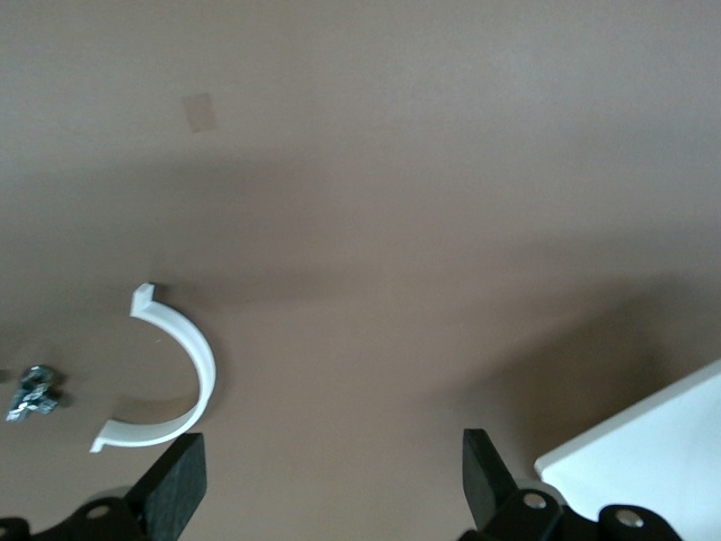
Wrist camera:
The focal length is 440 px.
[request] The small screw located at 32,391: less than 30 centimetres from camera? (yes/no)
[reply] no
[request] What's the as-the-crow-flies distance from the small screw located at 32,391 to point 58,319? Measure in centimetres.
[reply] 7.9 centimetres
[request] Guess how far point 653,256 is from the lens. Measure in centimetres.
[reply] 43.7 centimetres
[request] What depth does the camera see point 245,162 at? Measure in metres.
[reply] 0.382 metres
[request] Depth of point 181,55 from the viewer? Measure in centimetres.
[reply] 35.0 centimetres
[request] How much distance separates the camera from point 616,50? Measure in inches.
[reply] 14.5 inches
